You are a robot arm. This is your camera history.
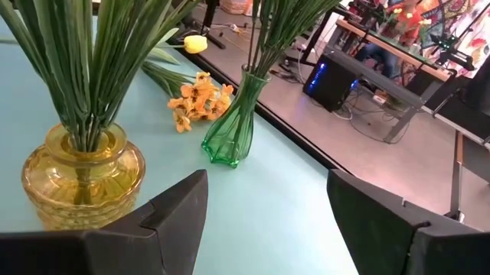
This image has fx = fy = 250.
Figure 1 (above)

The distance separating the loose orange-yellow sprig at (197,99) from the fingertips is 0.276 m.
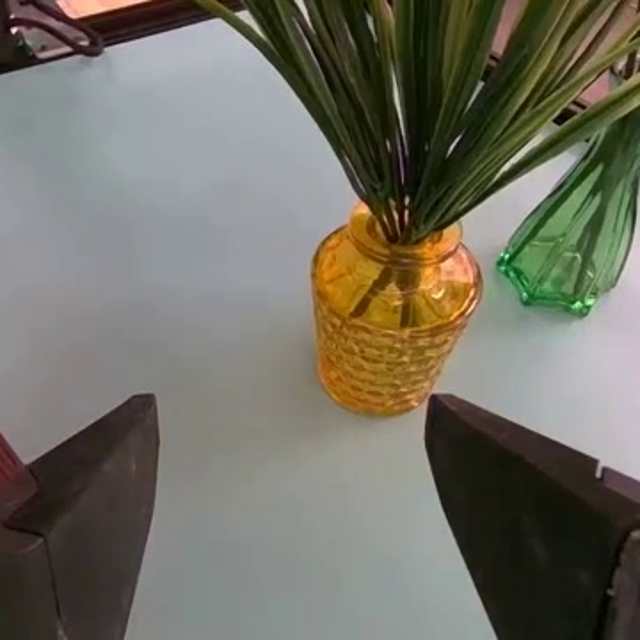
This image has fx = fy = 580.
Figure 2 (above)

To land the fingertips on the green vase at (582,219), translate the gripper 0.157 m right, 0.002 m up and 0.196 m forward.
